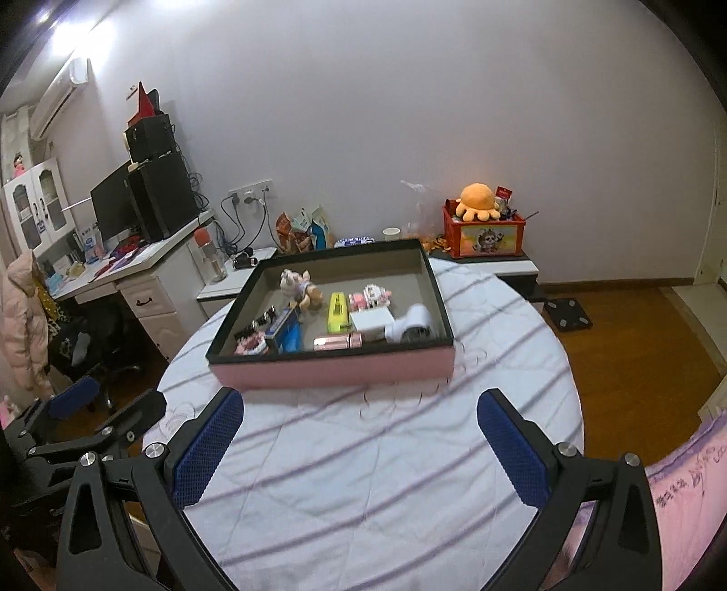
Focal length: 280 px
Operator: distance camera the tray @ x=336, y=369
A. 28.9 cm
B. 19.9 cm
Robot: A. 28.9 cm
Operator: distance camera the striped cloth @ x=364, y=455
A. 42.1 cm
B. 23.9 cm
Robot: B. 23.9 cm
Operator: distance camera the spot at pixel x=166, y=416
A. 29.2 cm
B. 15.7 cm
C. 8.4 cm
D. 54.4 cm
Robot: A. 29.2 cm
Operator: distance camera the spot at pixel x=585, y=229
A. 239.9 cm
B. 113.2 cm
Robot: B. 113.2 cm
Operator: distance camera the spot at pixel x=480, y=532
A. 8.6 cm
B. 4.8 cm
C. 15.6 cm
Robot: C. 15.6 cm
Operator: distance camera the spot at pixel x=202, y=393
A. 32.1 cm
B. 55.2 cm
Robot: A. 32.1 cm
